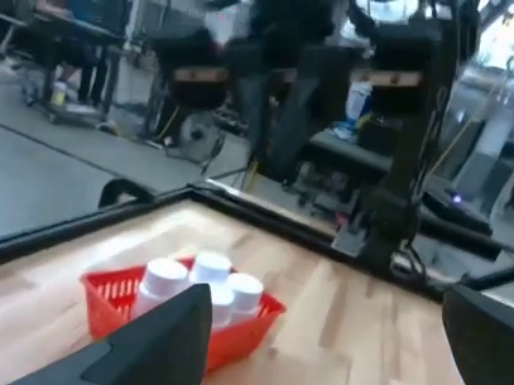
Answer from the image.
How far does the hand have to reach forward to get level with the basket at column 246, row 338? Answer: 22.1 cm
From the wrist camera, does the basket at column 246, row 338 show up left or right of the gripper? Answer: left
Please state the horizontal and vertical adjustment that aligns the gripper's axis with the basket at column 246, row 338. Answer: left: 5.3 cm, then down: 16.4 cm
